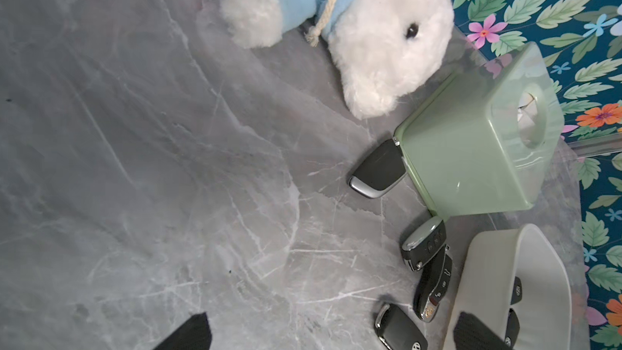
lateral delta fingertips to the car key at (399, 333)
Looks like 5.7 cm right.
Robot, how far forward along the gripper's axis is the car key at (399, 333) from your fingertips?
9.0 cm more.
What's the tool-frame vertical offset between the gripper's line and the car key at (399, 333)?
That's 13.7 cm down, gripper frame.
